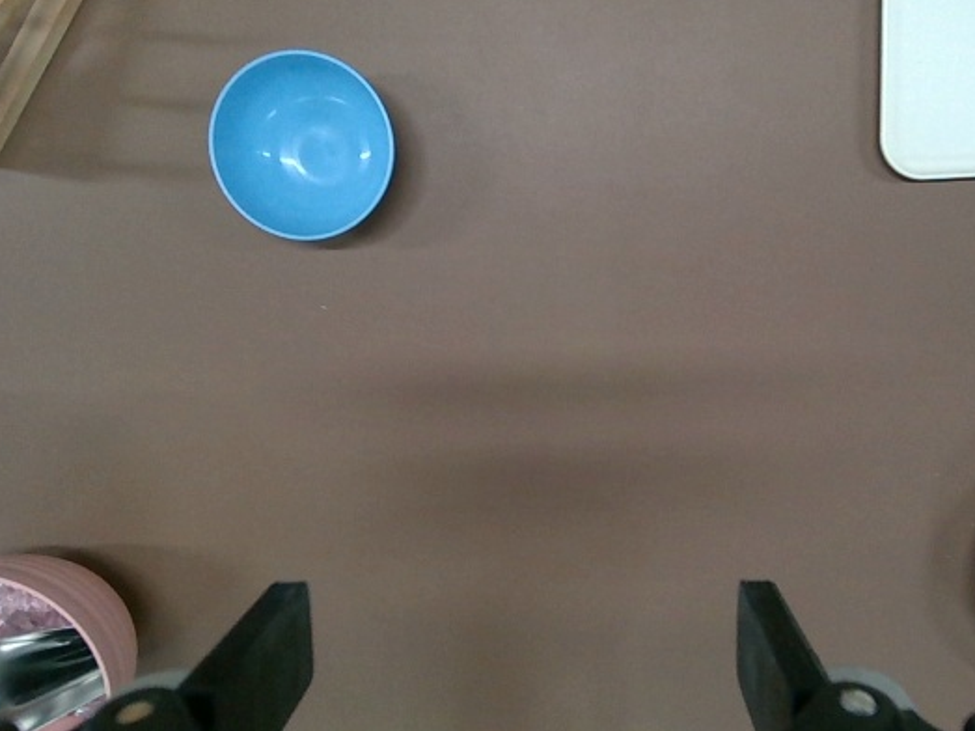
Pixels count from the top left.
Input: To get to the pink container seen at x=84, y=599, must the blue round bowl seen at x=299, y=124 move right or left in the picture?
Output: left
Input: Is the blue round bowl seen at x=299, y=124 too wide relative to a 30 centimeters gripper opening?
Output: no
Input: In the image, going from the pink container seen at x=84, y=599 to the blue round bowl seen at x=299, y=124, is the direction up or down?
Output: up
